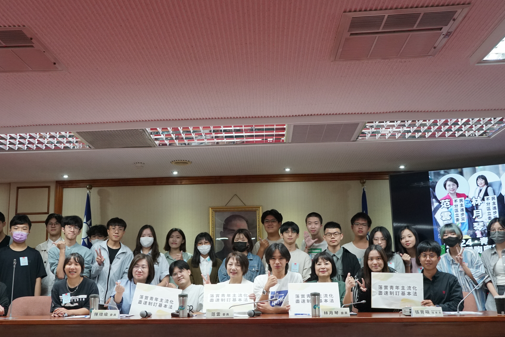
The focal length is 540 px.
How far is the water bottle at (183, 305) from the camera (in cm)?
428.1
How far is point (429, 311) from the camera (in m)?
4.08
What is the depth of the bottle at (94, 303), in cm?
444.9
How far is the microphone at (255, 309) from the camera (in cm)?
427.8
